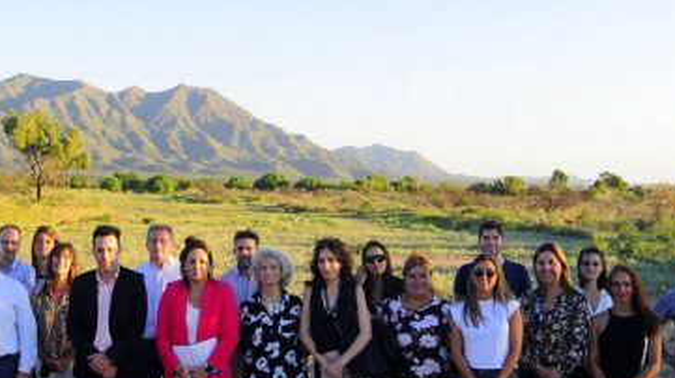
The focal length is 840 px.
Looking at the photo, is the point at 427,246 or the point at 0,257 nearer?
the point at 0,257

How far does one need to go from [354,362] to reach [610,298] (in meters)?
1.77

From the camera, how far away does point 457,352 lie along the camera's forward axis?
5.30 m

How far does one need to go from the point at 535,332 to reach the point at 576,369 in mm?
314

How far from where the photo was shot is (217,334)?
17.5ft

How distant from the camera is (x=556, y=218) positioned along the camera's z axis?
122 ft

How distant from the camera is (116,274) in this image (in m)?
5.45

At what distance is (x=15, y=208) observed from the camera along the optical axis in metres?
32.6

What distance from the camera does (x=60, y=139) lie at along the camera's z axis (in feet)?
162

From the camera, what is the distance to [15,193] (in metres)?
44.0

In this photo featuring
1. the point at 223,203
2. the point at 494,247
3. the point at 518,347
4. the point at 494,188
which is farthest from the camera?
the point at 494,188

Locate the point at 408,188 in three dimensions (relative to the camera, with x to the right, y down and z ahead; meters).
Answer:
(5.34, -0.05, 67.55)

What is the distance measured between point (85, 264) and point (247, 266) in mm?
11635

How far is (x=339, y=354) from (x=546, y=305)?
1.33 m

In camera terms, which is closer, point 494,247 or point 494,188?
point 494,247

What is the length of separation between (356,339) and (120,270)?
62.8 inches

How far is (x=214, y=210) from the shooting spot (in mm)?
41541

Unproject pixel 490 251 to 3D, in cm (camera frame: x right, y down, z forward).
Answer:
(110, 46, 644)

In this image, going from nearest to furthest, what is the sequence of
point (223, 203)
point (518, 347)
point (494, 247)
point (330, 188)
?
point (518, 347) → point (494, 247) → point (223, 203) → point (330, 188)

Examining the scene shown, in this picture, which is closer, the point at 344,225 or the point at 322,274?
the point at 322,274

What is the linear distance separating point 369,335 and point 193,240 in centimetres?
131

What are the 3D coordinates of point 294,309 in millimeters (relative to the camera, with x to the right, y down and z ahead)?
(-287, 785, 5494)

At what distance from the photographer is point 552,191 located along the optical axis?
5053cm
